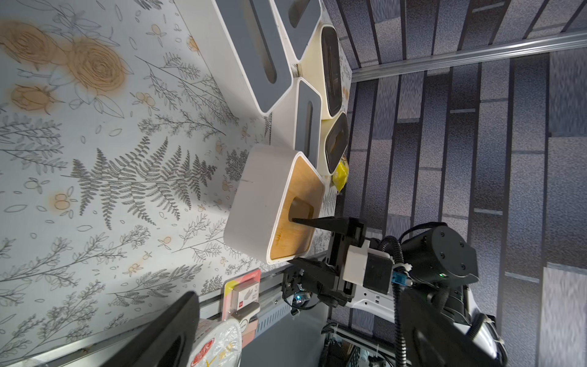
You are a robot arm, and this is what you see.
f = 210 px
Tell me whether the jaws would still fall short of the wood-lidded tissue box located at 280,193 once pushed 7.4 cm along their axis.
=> yes
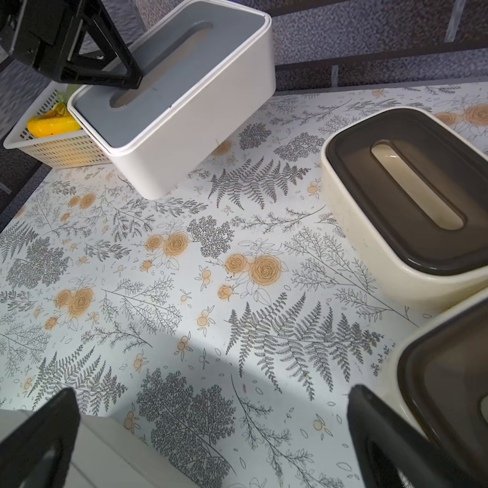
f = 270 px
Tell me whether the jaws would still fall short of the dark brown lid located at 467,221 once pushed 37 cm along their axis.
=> no
